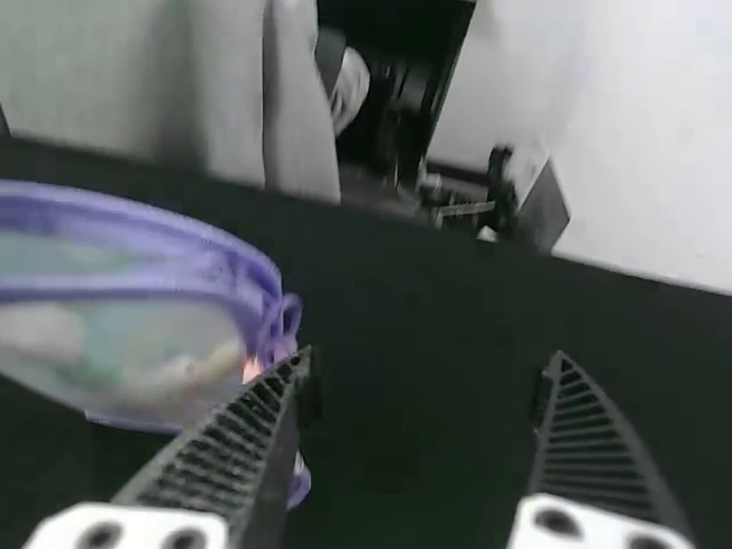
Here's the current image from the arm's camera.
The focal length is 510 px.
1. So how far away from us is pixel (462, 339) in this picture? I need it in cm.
Estimated at 40.5 cm.
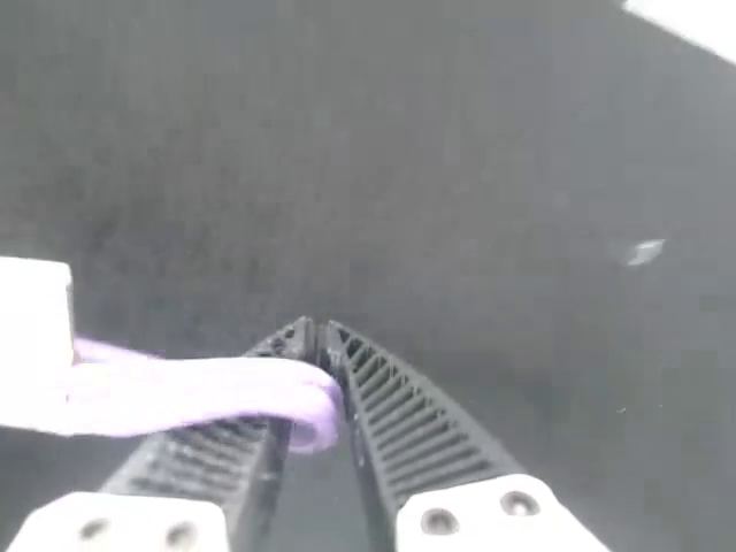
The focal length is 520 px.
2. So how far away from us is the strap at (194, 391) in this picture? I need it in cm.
Estimated at 9.6 cm.
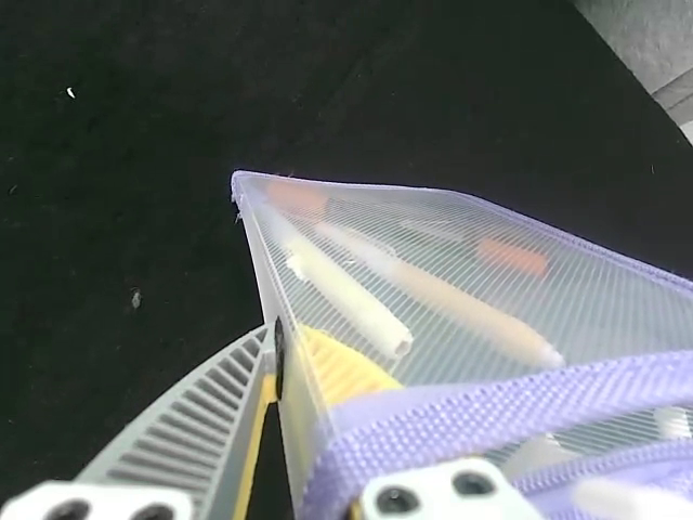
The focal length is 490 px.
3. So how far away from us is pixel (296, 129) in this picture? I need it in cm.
Estimated at 33.0 cm.
